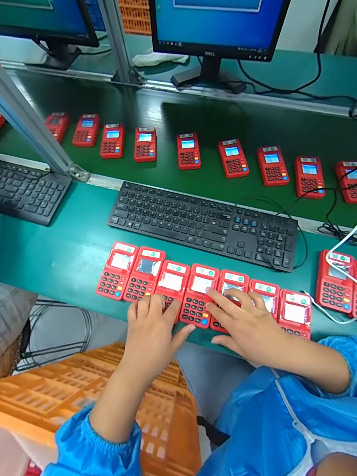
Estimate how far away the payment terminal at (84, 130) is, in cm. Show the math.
Edges: (91, 114), (82, 147)
Real size ≈ 10.7 cm
Size in the image = √((91 - 82)² + (147 - 114)²) = 34 px
Focal length ≈ 190 px
Distance = focal length × real size / size in the image = 190 × 10.7 / 34 = 59.8 cm
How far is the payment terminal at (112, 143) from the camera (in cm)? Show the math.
Edges: (114, 123), (111, 158)
Real size ≈ 10.7 cm
Size in the image = √((114 - 111)² + (158 - 123)²) = 35 px
Distance = focal length × real size / size in the image = 190 × 10.7 / 35 = 58.1 cm
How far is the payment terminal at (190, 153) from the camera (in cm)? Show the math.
Edges: (186, 133), (190, 170)
Real size ≈ 10.8 cm
Size in the image = √((190 - 186)² + (170 - 133)²) = 37 px
Distance = focal length × real size / size in the image = 190 × 10.8 / 37 = 55.5 cm
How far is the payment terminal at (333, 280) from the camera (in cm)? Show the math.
Edges: (338, 252), (333, 310)
Real size ≈ 12.2 cm
Size in the image = √((338 - 333)² + (310 - 252)²) = 58 px
Distance = focal length × real size / size in the image = 190 × 12.2 / 58 = 40.0 cm
